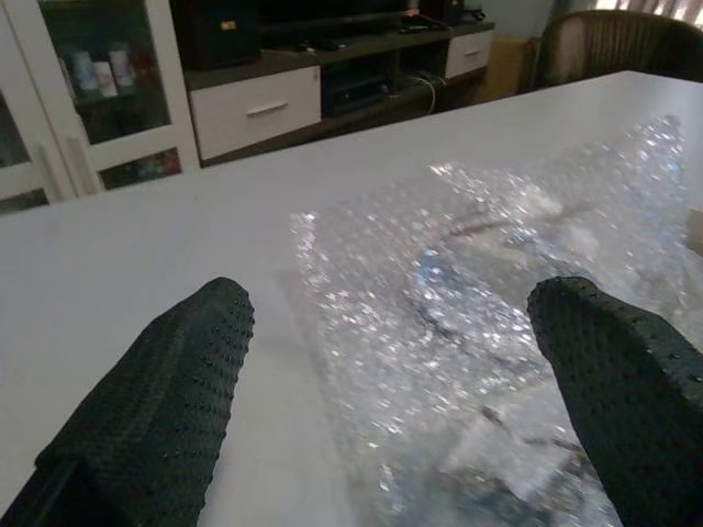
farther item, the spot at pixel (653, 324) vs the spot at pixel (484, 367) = spot at pixel (484, 367)
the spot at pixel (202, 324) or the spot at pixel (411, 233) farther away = spot at pixel (411, 233)
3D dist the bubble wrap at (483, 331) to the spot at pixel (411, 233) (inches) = 2.4
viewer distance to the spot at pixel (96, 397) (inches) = 2.5
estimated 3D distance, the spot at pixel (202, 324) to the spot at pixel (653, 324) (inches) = 2.9
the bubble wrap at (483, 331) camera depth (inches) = 8.8
